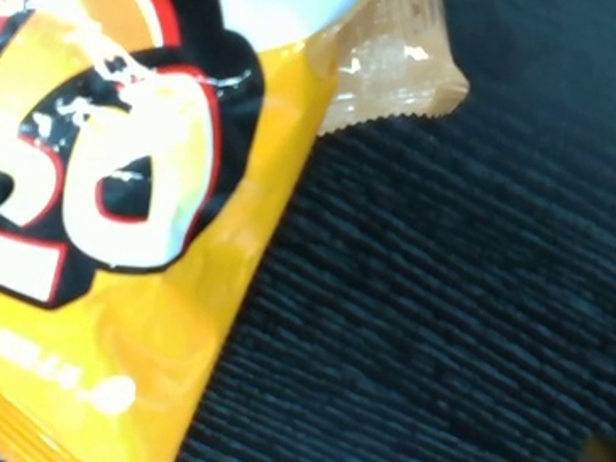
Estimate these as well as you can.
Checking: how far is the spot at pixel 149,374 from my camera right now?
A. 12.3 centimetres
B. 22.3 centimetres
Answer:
B. 22.3 centimetres
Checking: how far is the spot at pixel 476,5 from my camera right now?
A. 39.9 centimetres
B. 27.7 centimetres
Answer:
B. 27.7 centimetres
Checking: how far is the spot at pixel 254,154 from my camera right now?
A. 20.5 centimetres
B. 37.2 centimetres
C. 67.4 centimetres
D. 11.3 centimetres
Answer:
A. 20.5 centimetres
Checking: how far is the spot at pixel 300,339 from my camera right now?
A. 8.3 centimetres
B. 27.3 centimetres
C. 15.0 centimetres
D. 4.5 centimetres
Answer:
B. 27.3 centimetres
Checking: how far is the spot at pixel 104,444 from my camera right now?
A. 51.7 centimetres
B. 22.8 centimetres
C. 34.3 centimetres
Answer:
B. 22.8 centimetres
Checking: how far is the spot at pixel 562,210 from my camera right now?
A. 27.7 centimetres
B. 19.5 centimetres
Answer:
A. 27.7 centimetres
